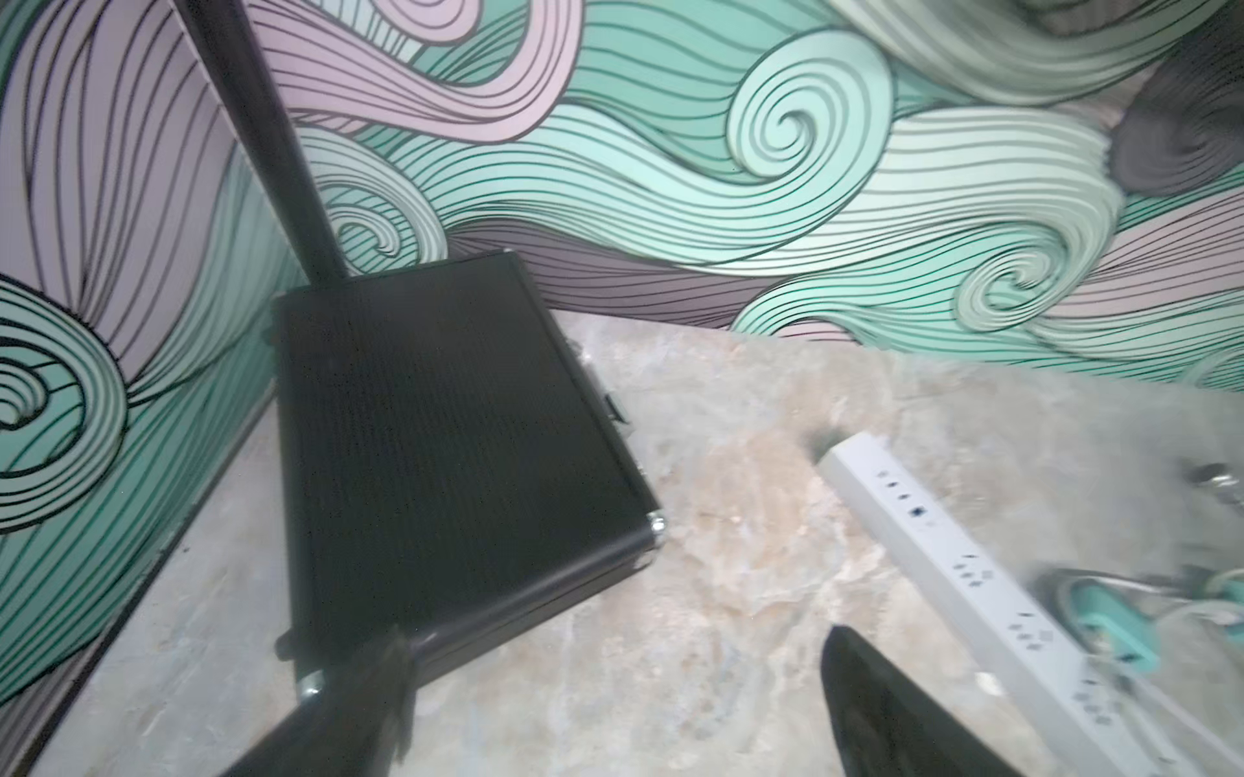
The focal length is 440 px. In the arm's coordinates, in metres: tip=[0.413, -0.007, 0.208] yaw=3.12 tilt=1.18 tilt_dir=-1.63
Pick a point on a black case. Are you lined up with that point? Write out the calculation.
Black case: pixel (437, 437)
Where the gripper would land if lowered vertically: (578, 739)
Offset right in the image ≈ -0.105 m
Offset up in the image ≈ 0.149 m
Image right, in the arm's axes = (cos(yaw), sin(yaw)) = (cos(3.12), sin(3.12)) = (-1.000, 0.022)
Image up, in the arm's axes = (-sin(yaw), cos(yaw)) = (-0.022, -1.000)
Move = offset right * image right + offset up * image up = -0.105 * (-1.000, 0.022) + 0.149 * (-0.022, -1.000) = (0.102, -0.151) m
New position = tip + move = (0.413, -0.007) + (0.102, -0.151) = (0.515, -0.158) m
Length of the move = sqrt(0.102^2 + (-0.151)^2) = 0.182 m
Lined up (within 0.02 m)? 0.182 >= 0.02, so no
